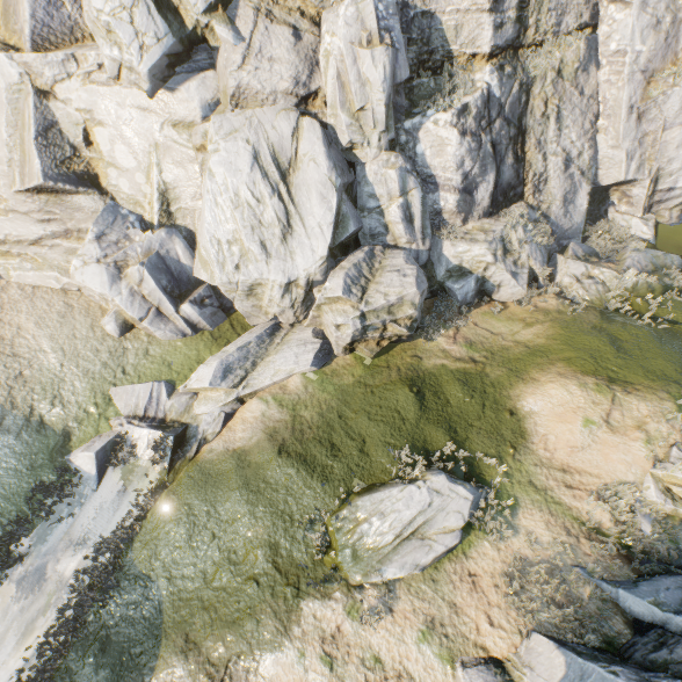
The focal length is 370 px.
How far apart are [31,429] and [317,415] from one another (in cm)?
919

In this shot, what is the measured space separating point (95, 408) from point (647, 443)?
16.4 meters

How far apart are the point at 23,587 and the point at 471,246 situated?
1668 centimetres

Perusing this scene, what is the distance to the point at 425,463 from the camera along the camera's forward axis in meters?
9.97

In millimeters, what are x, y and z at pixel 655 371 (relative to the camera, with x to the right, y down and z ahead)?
(9041, 889, 10370)

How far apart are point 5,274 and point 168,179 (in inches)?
277

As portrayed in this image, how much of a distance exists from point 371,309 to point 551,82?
34.3 ft

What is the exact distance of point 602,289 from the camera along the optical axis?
12.7 meters

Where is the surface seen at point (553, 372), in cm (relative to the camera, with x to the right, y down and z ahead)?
(647, 98, 1107)

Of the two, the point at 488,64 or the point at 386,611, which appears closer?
the point at 386,611

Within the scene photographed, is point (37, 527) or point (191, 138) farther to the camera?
point (191, 138)

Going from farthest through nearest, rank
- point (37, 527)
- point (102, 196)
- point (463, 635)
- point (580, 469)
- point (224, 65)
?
point (102, 196) → point (224, 65) → point (37, 527) → point (580, 469) → point (463, 635)

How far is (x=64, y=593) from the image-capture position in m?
10.1

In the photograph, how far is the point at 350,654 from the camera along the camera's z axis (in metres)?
7.91

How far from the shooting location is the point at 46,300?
45.4 ft

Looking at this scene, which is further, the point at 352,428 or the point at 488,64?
the point at 488,64

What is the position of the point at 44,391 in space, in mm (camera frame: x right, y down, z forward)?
(-9864, 1698, 12628)

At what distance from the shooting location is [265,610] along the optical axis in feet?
28.7

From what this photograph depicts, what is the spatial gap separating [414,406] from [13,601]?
12159 mm

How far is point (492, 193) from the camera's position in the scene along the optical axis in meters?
13.5

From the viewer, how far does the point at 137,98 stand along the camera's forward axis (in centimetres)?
1256

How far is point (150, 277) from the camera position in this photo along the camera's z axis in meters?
12.8

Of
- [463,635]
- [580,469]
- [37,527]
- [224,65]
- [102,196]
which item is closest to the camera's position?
[463,635]
